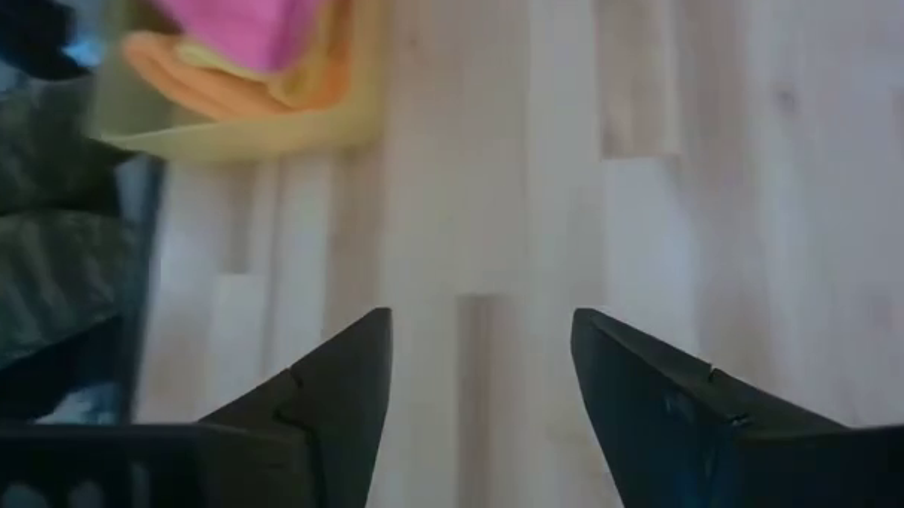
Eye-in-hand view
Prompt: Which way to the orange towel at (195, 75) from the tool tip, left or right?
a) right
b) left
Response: b

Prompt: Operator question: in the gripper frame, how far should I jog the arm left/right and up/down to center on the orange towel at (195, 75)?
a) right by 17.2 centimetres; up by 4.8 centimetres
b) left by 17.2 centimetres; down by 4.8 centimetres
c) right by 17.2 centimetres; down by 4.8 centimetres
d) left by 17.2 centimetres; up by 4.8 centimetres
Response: d

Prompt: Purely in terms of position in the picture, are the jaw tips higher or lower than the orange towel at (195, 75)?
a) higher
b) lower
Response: b

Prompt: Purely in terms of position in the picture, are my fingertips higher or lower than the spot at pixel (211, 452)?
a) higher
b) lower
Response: a

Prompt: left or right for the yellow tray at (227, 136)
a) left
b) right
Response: a

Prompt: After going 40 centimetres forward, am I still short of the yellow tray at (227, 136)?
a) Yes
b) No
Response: b

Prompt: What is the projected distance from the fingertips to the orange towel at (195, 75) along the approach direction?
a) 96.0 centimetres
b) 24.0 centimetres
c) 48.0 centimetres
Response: b

